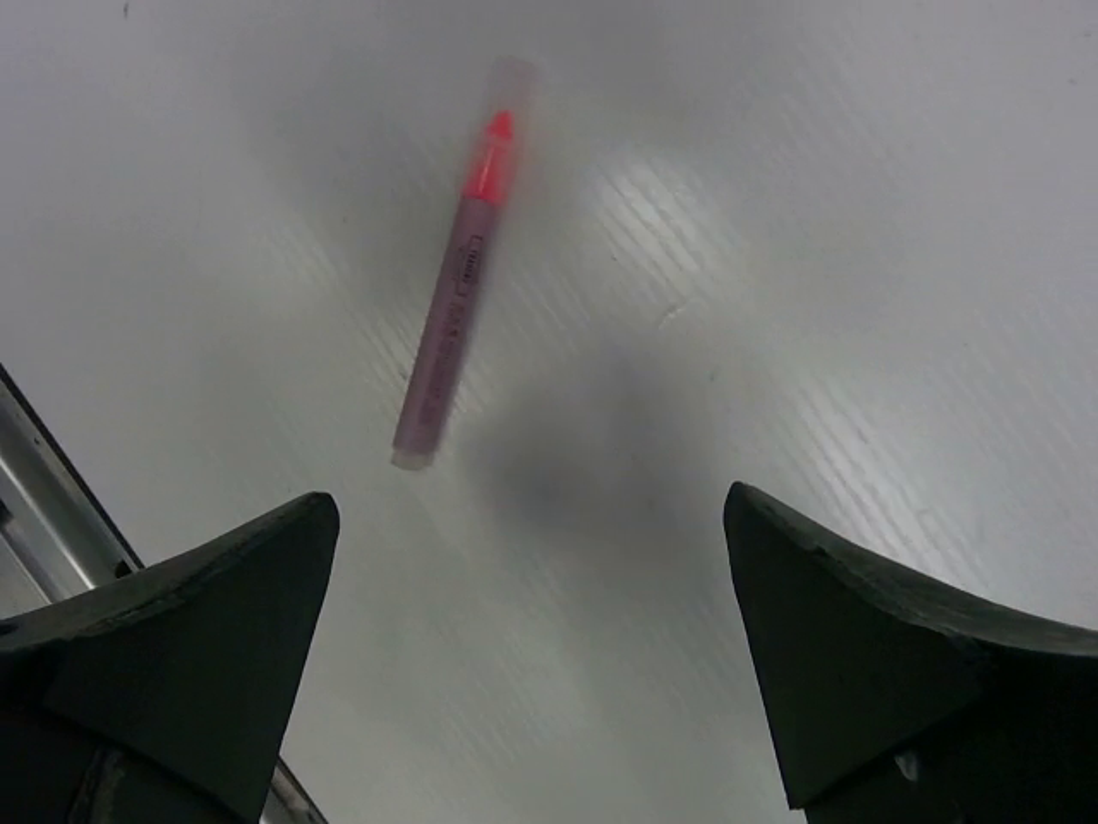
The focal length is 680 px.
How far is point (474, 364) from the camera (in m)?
0.201
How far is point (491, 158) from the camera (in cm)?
19.4
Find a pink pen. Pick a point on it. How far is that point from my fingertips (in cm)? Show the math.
Where the fingertips would meet: at (528, 505), depth ≈ 14.9 cm
Pink pen: at (433, 385), depth ≈ 20.2 cm
Forward = object depth - fingertip depth = 20.2 - 14.9 = 5.3 cm
Right of the fingertips ≈ -3.0 cm
Down from the fingertips ≈ -2.9 cm
Straight-line distance = √(forward² + right² + down²) = √(5.3² + (-3.0)² + (-2.9)²) = 6.7 cm
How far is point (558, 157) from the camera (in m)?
0.192
